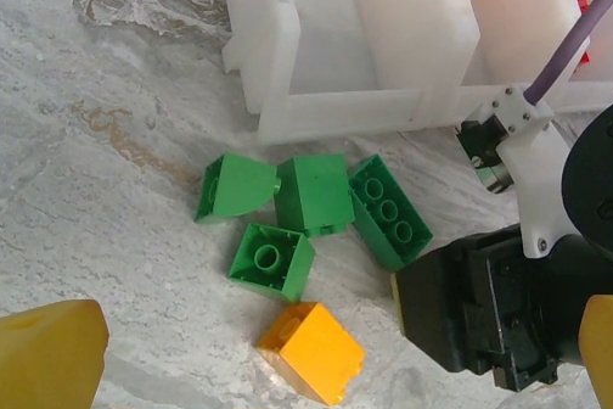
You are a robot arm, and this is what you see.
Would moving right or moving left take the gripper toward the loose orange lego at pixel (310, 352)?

left

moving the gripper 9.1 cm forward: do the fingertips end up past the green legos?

no

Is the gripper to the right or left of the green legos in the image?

right

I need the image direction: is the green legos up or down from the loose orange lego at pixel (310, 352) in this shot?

up

